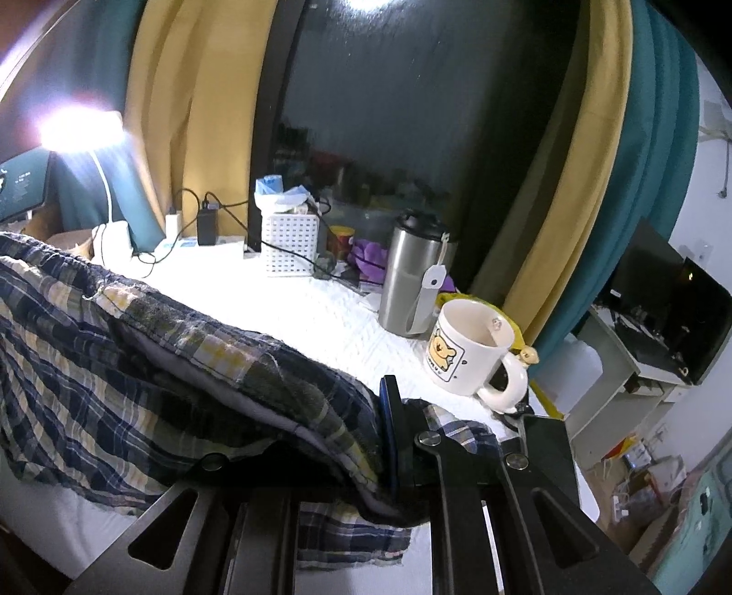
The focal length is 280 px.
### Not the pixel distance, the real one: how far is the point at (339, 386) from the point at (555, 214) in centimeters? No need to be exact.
60

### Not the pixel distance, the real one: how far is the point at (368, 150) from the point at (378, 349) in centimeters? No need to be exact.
40

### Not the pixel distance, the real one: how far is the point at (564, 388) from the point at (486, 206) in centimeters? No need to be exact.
63

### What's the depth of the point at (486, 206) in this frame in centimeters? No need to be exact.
60

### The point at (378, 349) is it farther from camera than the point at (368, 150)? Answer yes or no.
No.

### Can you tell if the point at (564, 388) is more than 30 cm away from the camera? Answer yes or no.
Yes.

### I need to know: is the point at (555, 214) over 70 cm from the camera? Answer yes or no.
No.

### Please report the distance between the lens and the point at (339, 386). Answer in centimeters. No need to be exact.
8

